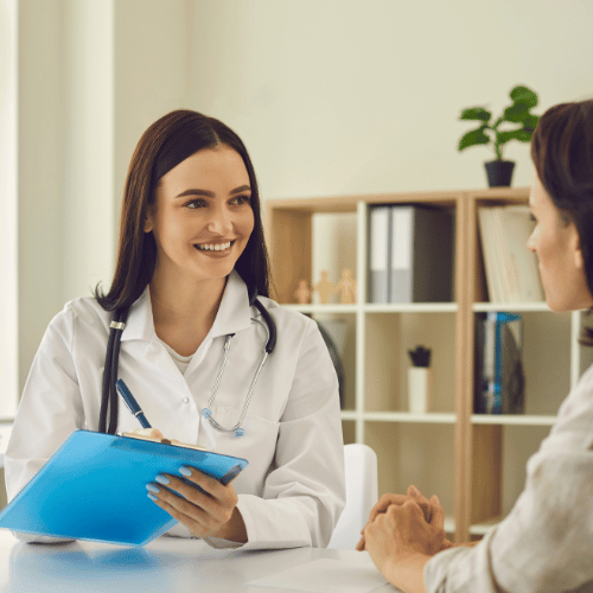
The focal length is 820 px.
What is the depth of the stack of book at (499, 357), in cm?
287.7
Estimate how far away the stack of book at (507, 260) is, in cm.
287.5
